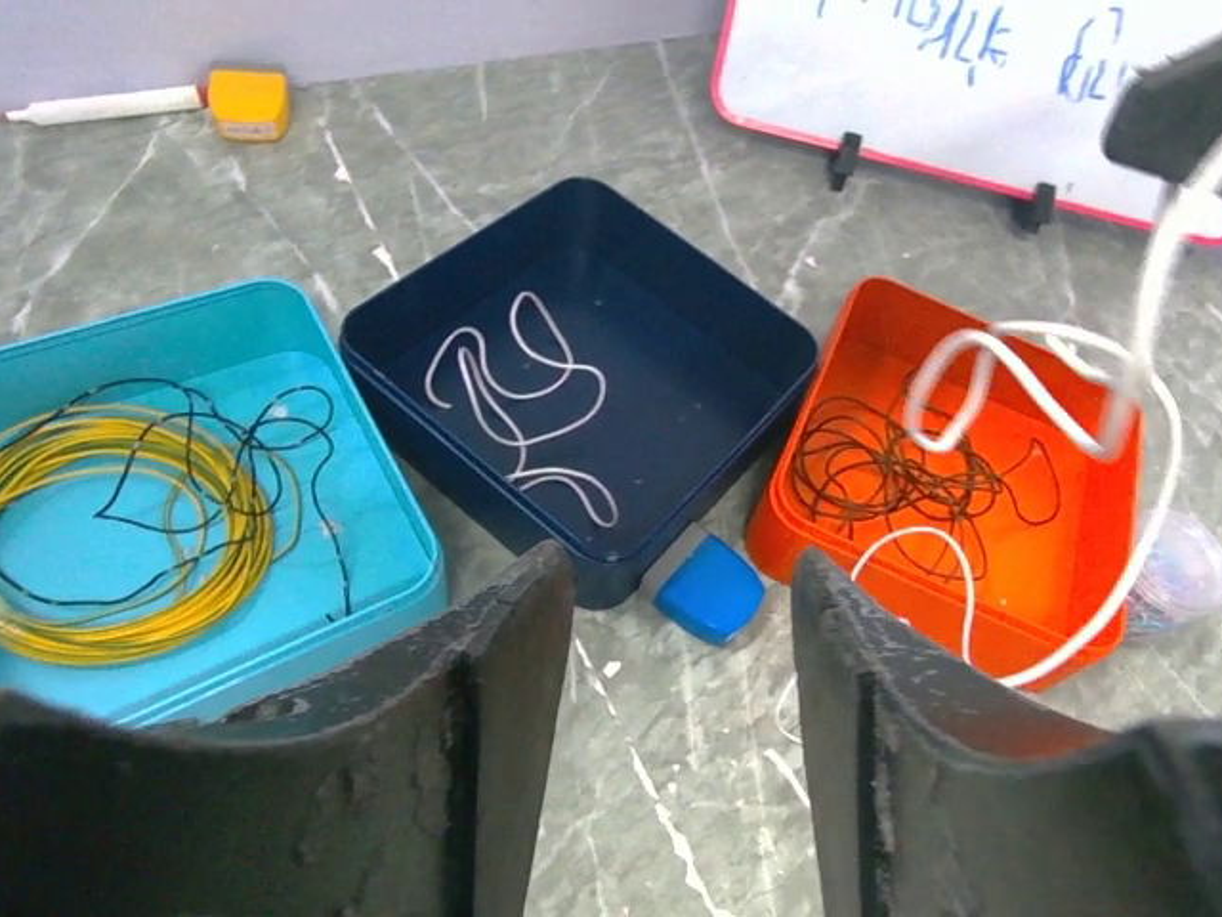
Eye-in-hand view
Operator: Which of the orange tray located at (1051, 562) and the teal tray located at (235, 342) is at the greater distance from the camera? Answer in a sentence.
Robot: Of the orange tray located at (1051, 562) and the teal tray located at (235, 342), the one with the larger depth is the orange tray.
Operator: Give me the direct distance from the orange tray located at (1051, 562) to the navy tray located at (701, 352). Answer in a sentence.
Robot: Between the orange tray located at (1051, 562) and the navy tray located at (701, 352), the distance is 23.8 centimetres.
Operator: How far is the teal tray located at (235, 342) from the blue eraser located at (701, 587)? Answer in a sentence.
Robot: The direct distance between the teal tray located at (235, 342) and the blue eraser located at (701, 587) works out to 26.4 centimetres.
Operator: width check, the navy tray located at (701, 352) vs 7.8 centimetres: is it wider
Reply YES or NO.
Robot: YES.
Operator: Which one is closer up, the navy tray located at (701, 352) or the blue eraser located at (701, 587)? Answer in a sentence.
Robot: Looking at the navy tray located at (701, 352) and the blue eraser located at (701, 587), what sits nearer the lens is the blue eraser.
